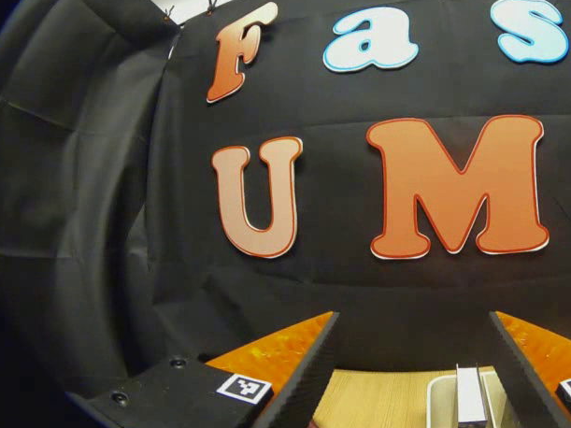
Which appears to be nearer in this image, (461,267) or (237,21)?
(461,267)

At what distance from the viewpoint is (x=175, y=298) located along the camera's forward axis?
0.75m

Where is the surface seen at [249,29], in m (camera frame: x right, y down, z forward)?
(-0.139, -0.489, 0.610)

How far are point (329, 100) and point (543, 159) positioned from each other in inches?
15.98

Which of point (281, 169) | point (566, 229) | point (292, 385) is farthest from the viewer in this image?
point (281, 169)

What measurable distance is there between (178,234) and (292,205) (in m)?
0.34

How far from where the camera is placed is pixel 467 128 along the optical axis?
15.34 inches

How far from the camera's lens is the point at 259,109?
0.59m

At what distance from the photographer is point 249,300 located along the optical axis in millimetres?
642

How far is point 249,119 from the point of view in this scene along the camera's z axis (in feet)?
1.99

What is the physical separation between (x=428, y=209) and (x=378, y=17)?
1.447 ft

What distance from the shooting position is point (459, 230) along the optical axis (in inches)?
16.16

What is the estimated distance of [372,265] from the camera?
49.6cm

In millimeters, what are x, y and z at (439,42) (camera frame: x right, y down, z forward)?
(253, -361, 408)

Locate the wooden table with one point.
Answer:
(370, 414)

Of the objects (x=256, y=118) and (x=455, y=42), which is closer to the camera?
(x=455, y=42)

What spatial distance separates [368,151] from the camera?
0.48 meters

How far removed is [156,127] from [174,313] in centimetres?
54.8

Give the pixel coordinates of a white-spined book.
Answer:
(470,422)
